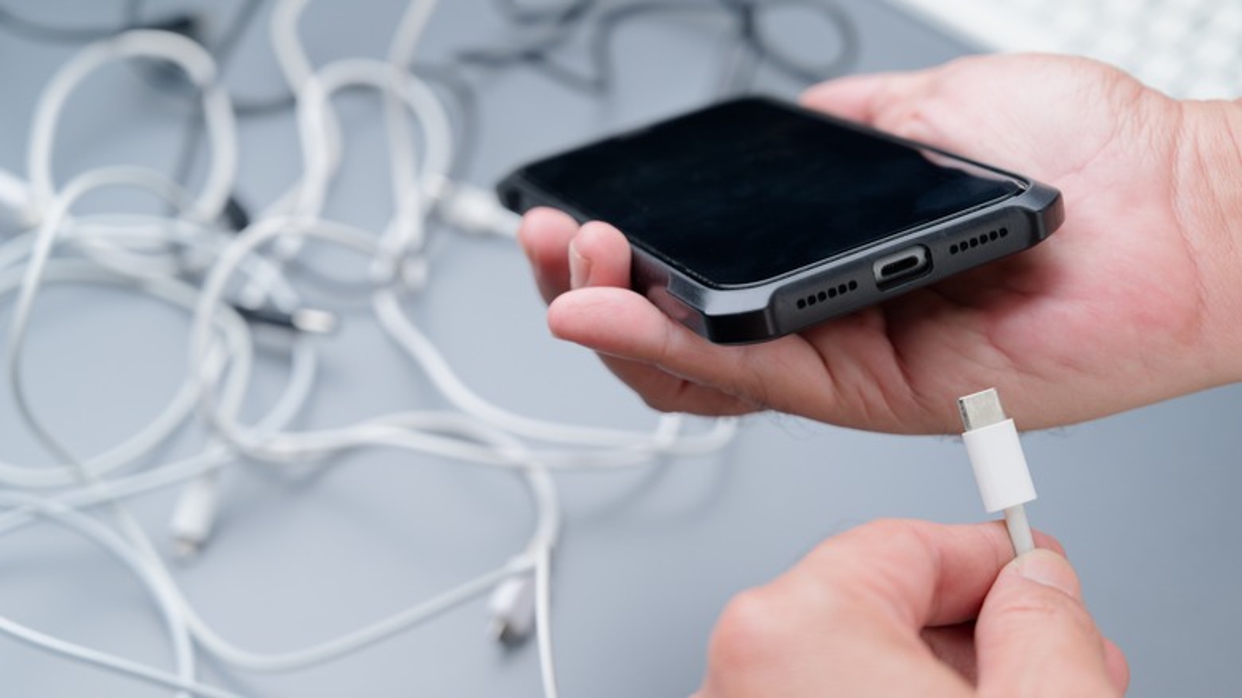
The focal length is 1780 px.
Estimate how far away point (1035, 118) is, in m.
0.472
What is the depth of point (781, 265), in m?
0.383
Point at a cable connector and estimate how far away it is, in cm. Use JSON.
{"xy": [999, 462], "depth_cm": 34.9}
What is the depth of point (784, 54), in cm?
60.1
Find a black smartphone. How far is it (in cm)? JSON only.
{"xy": [784, 212], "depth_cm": 41.4}
